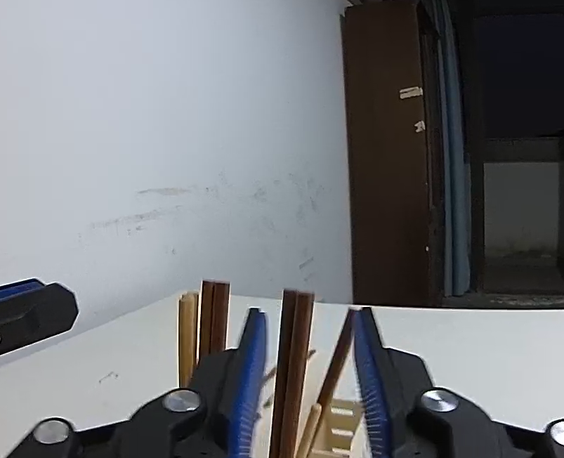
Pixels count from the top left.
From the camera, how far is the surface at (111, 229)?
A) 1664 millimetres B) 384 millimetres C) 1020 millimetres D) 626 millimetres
C) 1020 millimetres
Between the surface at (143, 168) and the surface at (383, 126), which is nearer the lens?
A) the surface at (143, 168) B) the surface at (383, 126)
A) the surface at (143, 168)
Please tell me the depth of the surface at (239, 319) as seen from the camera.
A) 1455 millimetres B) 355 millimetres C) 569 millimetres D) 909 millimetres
D) 909 millimetres
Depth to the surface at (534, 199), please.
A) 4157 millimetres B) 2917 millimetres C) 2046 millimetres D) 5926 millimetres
B) 2917 millimetres
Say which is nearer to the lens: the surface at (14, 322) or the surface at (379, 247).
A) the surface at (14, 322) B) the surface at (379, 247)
A) the surface at (14, 322)
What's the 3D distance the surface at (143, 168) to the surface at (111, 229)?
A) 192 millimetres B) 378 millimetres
A) 192 millimetres
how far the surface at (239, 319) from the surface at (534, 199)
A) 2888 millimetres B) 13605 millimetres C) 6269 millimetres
A) 2888 millimetres
